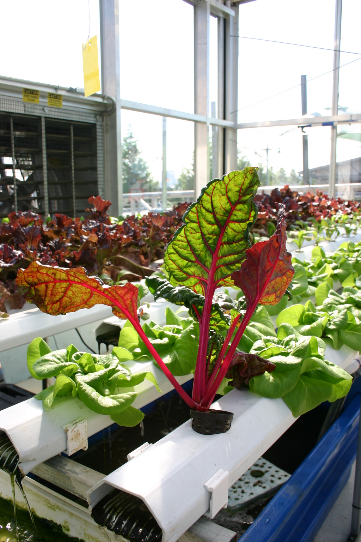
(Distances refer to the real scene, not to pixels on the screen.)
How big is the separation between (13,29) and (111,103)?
3.53ft

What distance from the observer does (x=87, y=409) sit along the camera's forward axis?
643 millimetres

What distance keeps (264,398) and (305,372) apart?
0.33ft

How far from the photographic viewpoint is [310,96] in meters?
6.71

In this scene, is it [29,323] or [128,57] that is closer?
[29,323]

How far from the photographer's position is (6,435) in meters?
0.60

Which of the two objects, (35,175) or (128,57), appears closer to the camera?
(35,175)

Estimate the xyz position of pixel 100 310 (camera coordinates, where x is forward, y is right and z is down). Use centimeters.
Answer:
(121, -24, 12)

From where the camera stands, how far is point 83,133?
4023mm

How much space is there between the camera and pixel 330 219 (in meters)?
3.21

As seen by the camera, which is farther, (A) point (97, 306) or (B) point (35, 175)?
(B) point (35, 175)

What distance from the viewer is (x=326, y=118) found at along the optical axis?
652cm

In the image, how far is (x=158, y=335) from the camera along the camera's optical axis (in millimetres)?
815

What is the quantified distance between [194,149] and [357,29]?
10.3ft

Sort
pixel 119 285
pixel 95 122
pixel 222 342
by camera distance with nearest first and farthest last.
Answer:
pixel 119 285
pixel 222 342
pixel 95 122

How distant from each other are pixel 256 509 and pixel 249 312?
730 millimetres

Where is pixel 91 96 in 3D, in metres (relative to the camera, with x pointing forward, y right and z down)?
(3.94, -0.89, -1.73)

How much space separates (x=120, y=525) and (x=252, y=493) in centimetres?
78

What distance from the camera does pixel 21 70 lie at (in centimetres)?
363

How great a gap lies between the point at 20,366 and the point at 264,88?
6.88 m

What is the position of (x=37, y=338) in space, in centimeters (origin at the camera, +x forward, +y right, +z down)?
(73, -26, 12)

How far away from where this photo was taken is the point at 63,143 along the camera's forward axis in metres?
3.72

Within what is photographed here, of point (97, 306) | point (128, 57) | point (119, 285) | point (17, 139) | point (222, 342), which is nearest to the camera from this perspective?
point (119, 285)
